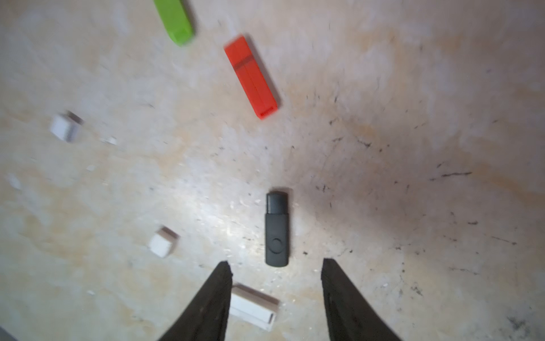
> If the black swivel usb drive located at (277,229) should be pushed toward the green drive located at (173,20), do the fingers go on its left or right side in the camera image?
right
> Wedging a spacer between the green drive located at (173,20) and the black swivel usb drive located at (277,229), should it be placed just right or left of the green drive located at (173,20) in the image?
right
> Compared with the green drive located at (173,20), does the black swivel usb drive located at (277,229) have more room between it and the photo's top edge?
yes
